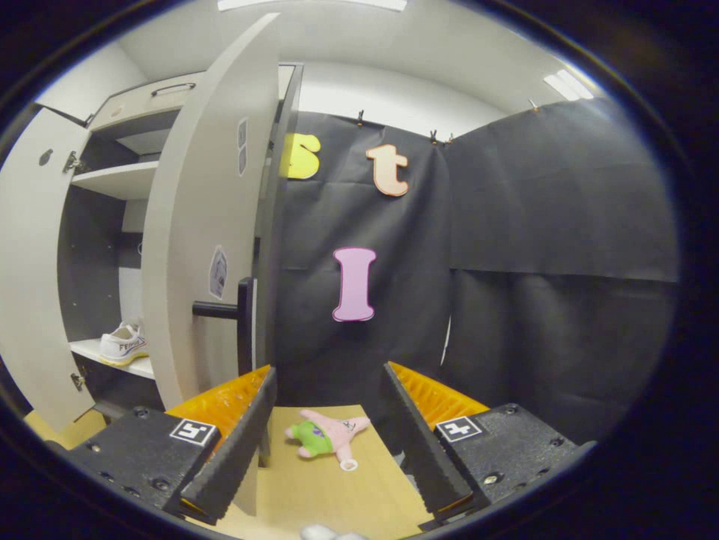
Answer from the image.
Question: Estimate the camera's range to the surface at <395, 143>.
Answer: 96.4 centimetres, roughly.

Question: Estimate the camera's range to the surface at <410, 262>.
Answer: 98.6 centimetres, roughly.

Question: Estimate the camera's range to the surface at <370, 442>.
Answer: 60.1 centimetres, roughly.

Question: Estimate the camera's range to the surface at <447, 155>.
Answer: 99.2 centimetres, roughly.

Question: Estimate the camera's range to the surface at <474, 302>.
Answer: 89.5 centimetres, roughly.

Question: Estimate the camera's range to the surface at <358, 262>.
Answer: 92.9 centimetres, roughly.

